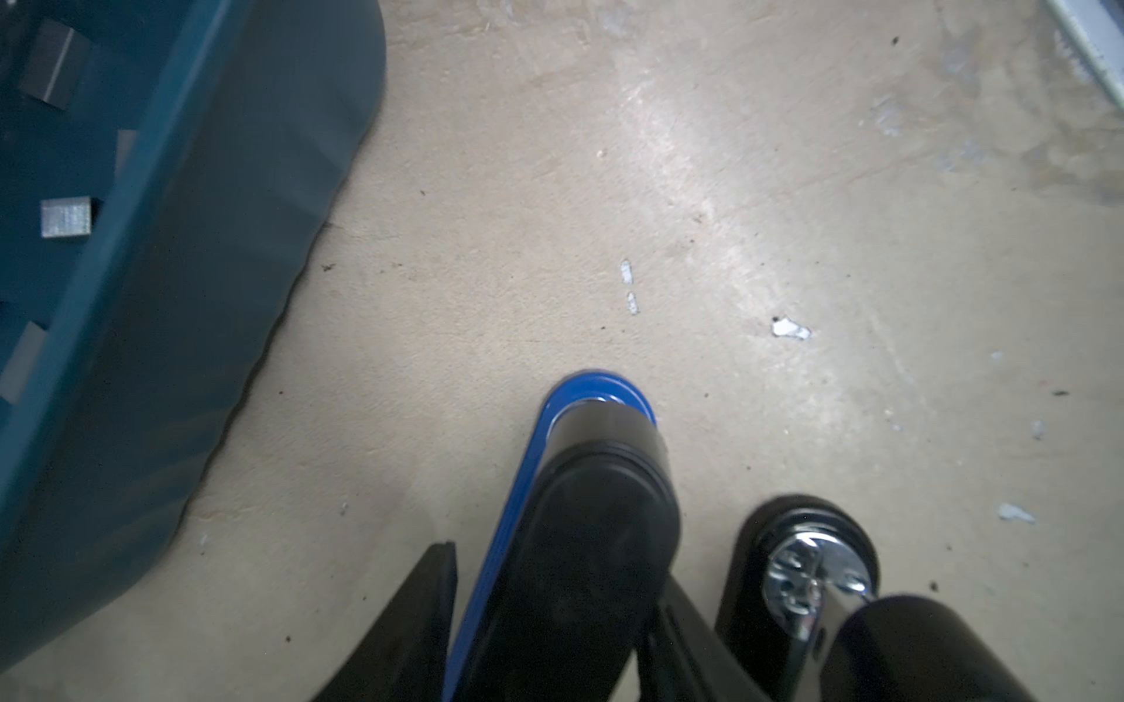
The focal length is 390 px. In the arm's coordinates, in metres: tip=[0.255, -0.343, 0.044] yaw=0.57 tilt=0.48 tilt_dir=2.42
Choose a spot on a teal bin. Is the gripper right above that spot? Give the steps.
Teal bin: at (181, 113)
Where the gripper would land: (536, 565)
Error right in the picture ≈ -0.059 m
Error up in the picture ≈ 0.088 m
Picture right, in the arm's axes = (cos(yaw), sin(yaw)) = (cos(0.57), sin(0.57)) = (0.842, 0.540)
Picture up, in the arm's axes = (-sin(yaw), cos(yaw)) = (-0.540, 0.842)
Move = error right × picture right + error up × picture up = -0.059 × (0.842, 0.540) + 0.088 × (-0.540, 0.842) = (-0.097, 0.042) m
Target = tip + move = (0.255, -0.343) + (-0.097, 0.042) = (0.158, -0.301) m
Length of the move = √((-0.097)² + 0.042²) = 0.106 m
Lined up (within 0.02 m)? 0.106 ≥ 0.02, so no
